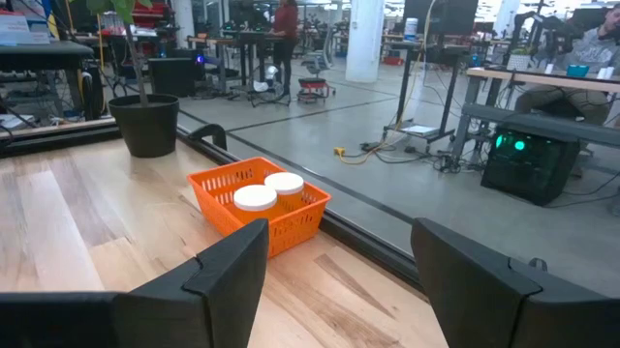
If someone wrote a plus sign in front of their answer for the length of the dark round pot located at x=147, y=124 minus the length of the white cap located at x=255, y=197, did they err? Format: JSON Answer: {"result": "no"}
If a slot were just wide enough for the white cap located at x=255, y=197 to pass through, could the dark round pot located at x=147, y=124 pass through it too? Format: JSON Answer: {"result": "no"}
